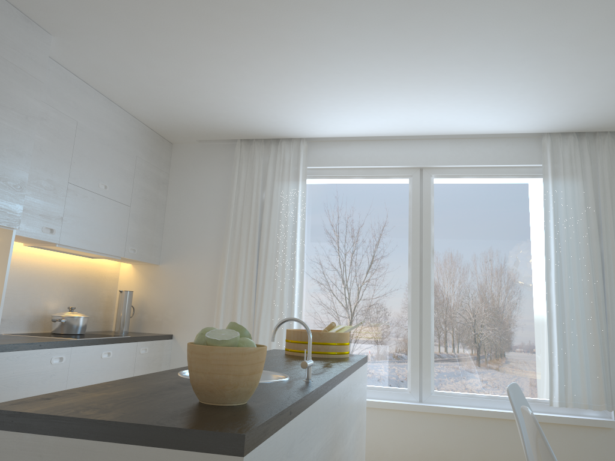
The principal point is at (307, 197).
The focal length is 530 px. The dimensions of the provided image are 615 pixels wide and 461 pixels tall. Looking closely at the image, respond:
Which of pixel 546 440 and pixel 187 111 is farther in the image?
pixel 187 111

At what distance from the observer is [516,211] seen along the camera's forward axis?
14.4ft

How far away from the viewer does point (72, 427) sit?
1079 mm

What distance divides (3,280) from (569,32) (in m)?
3.26

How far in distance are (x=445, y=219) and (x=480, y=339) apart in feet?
3.28

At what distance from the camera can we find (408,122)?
4.20m

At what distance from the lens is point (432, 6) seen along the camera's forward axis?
8.68 ft

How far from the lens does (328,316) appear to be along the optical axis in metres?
4.51

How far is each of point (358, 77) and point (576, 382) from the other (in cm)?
269

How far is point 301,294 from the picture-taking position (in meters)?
4.48

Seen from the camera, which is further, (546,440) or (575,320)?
(575,320)

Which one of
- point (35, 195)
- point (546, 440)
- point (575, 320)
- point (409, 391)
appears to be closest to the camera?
point (546, 440)

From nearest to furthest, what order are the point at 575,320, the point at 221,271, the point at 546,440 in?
the point at 546,440
the point at 575,320
the point at 221,271

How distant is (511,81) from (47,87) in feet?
9.73

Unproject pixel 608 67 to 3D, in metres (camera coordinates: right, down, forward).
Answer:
(1.80, -0.77, 3.17)

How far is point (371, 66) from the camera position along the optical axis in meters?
3.30

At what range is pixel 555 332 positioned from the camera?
3973 mm

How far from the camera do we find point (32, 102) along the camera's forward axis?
2.97 m

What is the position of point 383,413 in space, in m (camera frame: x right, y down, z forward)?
(0.59, 1.69, 4.16)

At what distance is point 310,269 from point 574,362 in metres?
2.14

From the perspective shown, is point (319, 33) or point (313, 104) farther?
point (313, 104)

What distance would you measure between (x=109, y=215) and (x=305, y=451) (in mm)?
2991

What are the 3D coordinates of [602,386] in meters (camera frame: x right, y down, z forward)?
(2.09, 1.34, 3.76)
